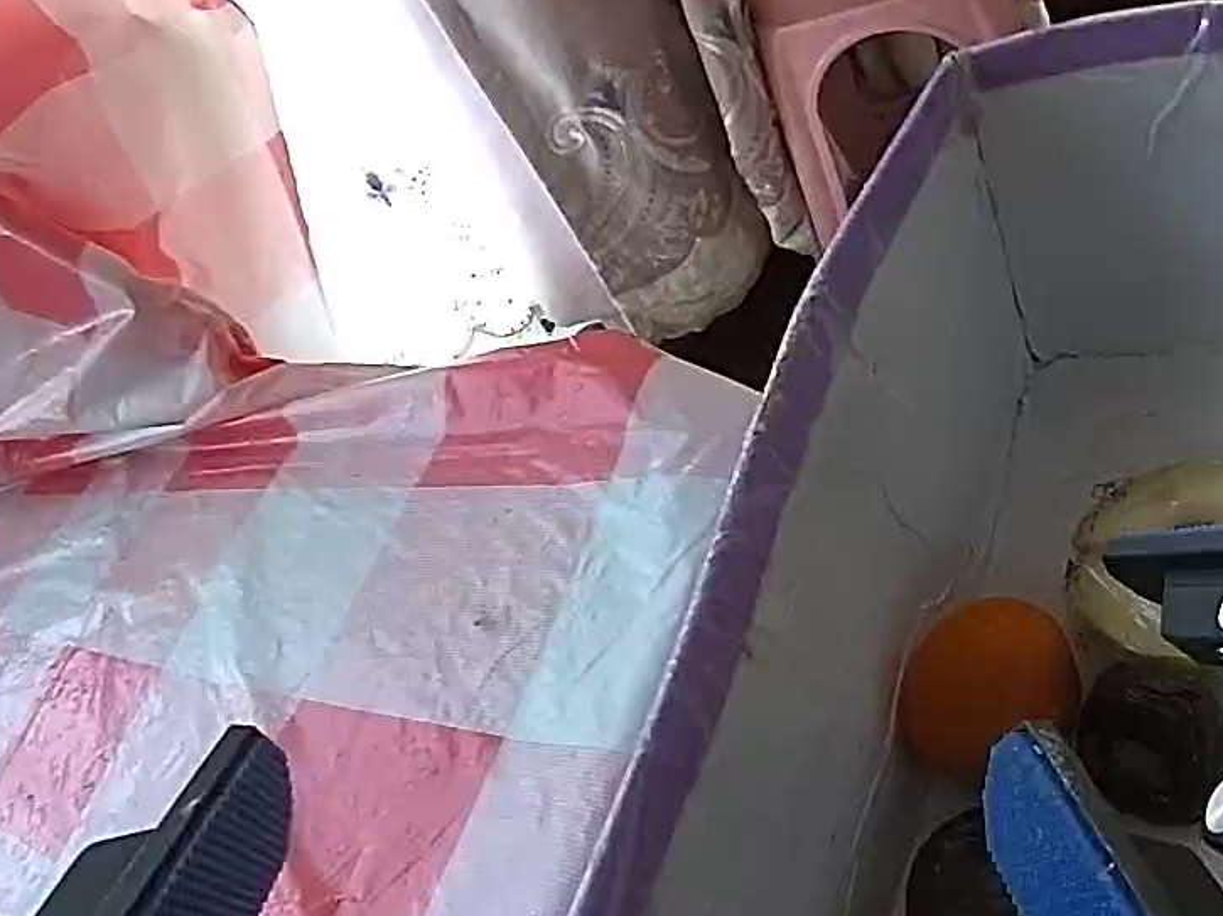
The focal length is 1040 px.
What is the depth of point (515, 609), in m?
0.19
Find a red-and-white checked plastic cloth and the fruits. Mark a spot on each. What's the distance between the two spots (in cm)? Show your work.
Red-and-white checked plastic cloth: at (95, 635), depth ≈ 25.6 cm
Fruits: at (992, 684), depth ≈ 22.2 cm
Difference across the image ≈ 23.0 cm
Depth difference = 25.6 - 22.2 = 3.4 cm
Straight-line distance = sqrt(difference across the image^2 + depth difference^2) = sqrt(23.0^2 + 3.4^2) = 23.2 cm
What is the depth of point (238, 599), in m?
0.24
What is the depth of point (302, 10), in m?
0.90
